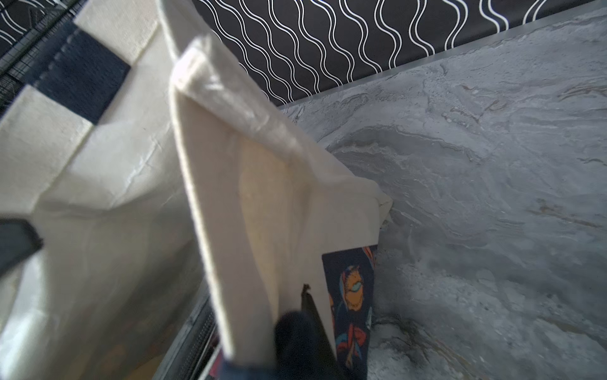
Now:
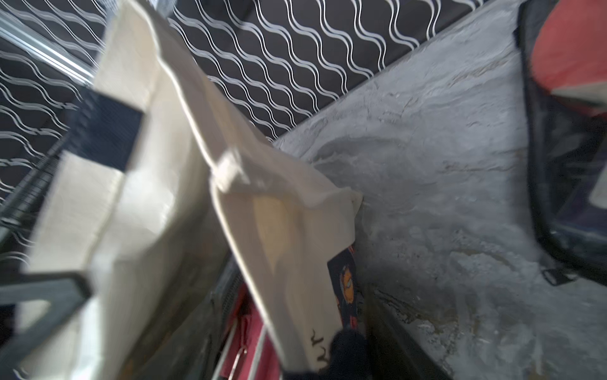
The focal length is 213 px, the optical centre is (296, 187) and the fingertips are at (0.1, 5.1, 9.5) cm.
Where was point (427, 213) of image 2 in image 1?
[506, 259]
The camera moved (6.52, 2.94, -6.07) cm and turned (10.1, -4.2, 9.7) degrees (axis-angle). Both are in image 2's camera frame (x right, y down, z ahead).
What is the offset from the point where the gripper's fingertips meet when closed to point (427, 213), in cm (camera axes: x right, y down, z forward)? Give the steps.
Match in image 1: (506, 259)
Lens distortion: small
With the camera's turn undone = (506, 259) rotated by (-10.1, 4.2, -9.7) degrees = (570, 267)
Shift in x = 570 - 427 = 143 px
Pixels from centre = 570 - 296 = 274 px
Depth = (focal length * move right - pixels from centre * move ahead) / shift = (213 * 6.52 - 274 * (-6.07)) / 143 = (1388.76 - (-1663.18)) / 143 = 3051.94 / 143 = 21.3 cm
Right of the camera = (x - centre x) * depth / focal length = (427 - 296) * 21.3 / 213 = 13.1 cm
Down from the camera = (y - centre y) * depth / focal length = (213 - 187) * 21.3 / 213 = 2.6 cm
Offset = (right, down, depth) - fingertips = (13.1, 2.6, 21.3) - (0.1, 5.1, 9.5) = (13.0, -2.5, 11.8) cm
Is that point where the fingertips would close? no
